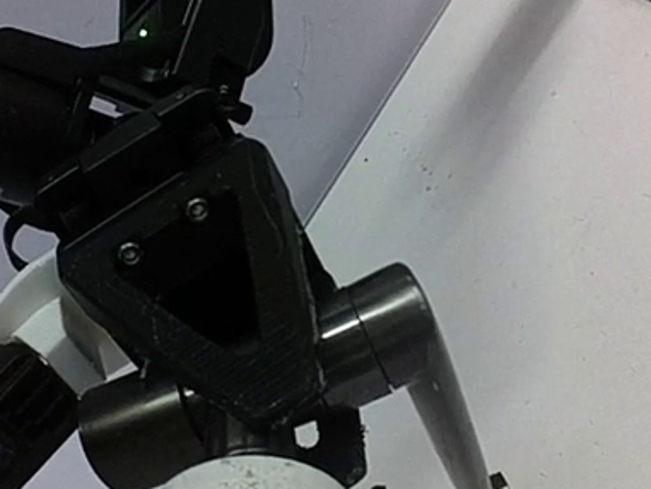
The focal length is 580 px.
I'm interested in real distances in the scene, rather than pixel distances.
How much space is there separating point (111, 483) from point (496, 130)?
1.788ft

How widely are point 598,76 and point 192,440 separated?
0.51 metres

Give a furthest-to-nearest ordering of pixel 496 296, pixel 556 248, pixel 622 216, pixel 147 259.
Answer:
pixel 496 296 > pixel 556 248 > pixel 622 216 > pixel 147 259

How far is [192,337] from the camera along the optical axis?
0.12m

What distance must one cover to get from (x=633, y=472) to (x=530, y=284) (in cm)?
19.5

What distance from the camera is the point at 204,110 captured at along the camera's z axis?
16.4 centimetres

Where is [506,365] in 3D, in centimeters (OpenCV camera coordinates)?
(16.9, 11.1, 51.7)

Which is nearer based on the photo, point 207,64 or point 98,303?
point 98,303

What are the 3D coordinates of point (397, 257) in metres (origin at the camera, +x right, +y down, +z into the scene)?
(0.083, 0.015, 0.669)

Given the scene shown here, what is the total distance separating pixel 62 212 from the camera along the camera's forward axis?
0.521 feet

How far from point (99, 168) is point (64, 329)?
0.169ft

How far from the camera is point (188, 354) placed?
12.0cm

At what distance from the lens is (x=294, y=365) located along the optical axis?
0.11 m

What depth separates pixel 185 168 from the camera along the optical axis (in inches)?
6.28

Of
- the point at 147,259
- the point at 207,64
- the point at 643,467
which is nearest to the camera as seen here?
the point at 147,259

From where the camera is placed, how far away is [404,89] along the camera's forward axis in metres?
0.72

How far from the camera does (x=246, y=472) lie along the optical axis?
84 millimetres

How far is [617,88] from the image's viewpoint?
475 millimetres

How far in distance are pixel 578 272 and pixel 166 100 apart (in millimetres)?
417

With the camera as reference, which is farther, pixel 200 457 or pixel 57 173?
pixel 57 173

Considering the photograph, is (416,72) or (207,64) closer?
(207,64)

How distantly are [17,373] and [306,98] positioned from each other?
0.64 metres

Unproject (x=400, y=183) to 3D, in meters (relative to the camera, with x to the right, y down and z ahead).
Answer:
(0.091, -0.072, 0.694)
